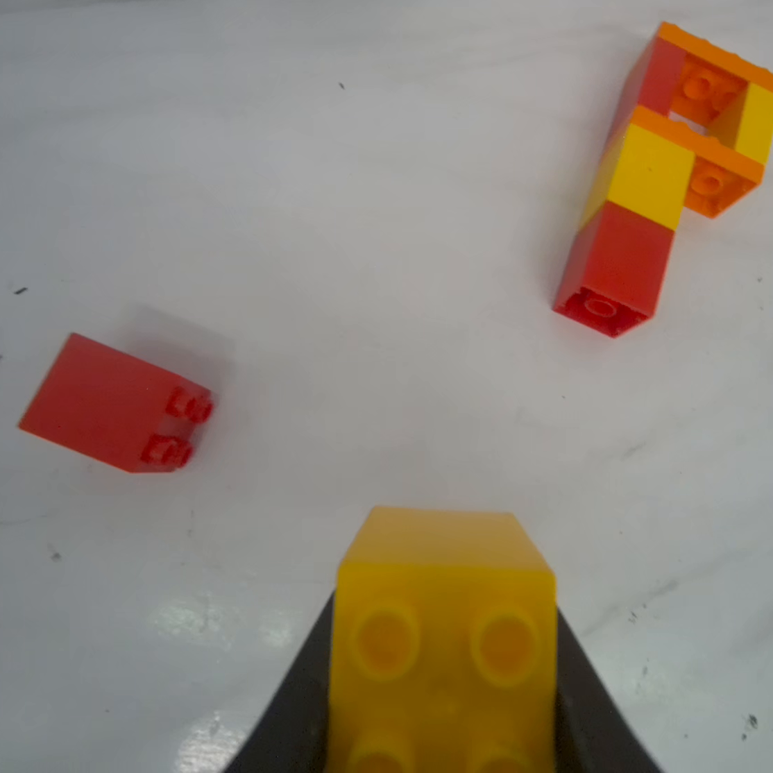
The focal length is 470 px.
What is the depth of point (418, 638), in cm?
6.3
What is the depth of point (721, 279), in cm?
22.7
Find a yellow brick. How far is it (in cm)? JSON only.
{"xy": [444, 635], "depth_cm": 6.5}
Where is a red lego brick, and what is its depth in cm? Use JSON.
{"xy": [120, 410], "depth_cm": 15.1}
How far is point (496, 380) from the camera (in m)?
0.201
